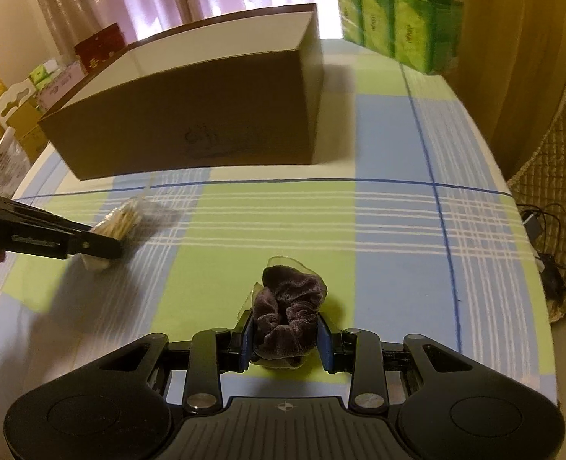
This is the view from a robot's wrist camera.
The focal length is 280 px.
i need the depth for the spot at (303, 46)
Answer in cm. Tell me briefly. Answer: The camera sees the spot at (303, 46) at a depth of 20.3 cm.
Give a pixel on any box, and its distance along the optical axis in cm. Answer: (194, 130), 25.8 cm
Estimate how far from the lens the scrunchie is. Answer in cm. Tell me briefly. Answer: The distance from the camera to the scrunchie is 13.2 cm.
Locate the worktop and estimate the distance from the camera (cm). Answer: (393, 230), 21.9 cm
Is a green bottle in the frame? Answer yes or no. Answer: No
